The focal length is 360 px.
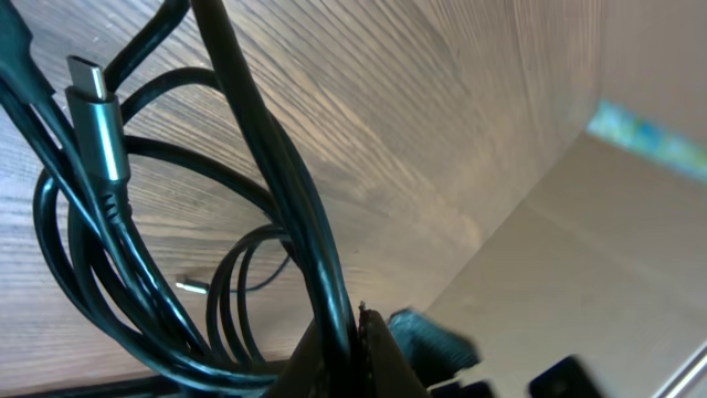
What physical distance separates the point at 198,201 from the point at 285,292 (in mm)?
207

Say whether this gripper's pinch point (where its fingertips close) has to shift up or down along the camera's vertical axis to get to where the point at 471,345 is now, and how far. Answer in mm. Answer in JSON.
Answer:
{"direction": "down", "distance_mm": 70}

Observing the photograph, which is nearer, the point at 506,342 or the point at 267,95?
the point at 267,95

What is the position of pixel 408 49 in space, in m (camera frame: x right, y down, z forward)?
(0.052, -0.146, 0.348)

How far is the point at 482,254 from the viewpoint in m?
0.882

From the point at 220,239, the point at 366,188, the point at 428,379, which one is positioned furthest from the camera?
the point at 366,188

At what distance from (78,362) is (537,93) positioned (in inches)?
26.89

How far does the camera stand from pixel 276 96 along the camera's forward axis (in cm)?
29.1

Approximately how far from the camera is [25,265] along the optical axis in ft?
0.812

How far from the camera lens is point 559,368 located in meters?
0.225

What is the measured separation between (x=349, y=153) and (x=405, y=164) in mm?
106

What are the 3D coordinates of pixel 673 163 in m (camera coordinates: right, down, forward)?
(0.669, -0.077, 0.746)

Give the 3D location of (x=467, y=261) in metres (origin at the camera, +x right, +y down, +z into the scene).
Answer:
(0.278, 0.152, 0.882)

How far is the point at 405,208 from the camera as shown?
1.740ft

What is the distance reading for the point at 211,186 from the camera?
11.92 inches

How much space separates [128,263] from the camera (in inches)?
4.59

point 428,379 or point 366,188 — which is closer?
point 428,379

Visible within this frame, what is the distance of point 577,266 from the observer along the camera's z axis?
30.55 inches

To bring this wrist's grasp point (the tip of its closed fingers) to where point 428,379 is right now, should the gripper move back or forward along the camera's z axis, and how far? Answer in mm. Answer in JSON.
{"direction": "forward", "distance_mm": 161}

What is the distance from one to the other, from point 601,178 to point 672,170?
12.4cm

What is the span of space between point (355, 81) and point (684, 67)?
56.6 centimetres

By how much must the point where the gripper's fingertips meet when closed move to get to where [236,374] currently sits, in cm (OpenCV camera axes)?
(-4.1, 2.9, 3.2)

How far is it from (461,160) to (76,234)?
1.671 ft

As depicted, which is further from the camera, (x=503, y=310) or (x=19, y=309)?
(x=503, y=310)

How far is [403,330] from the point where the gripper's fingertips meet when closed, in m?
0.153

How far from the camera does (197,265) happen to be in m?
0.345

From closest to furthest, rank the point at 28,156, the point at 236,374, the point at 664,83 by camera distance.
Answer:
the point at 236,374
the point at 28,156
the point at 664,83
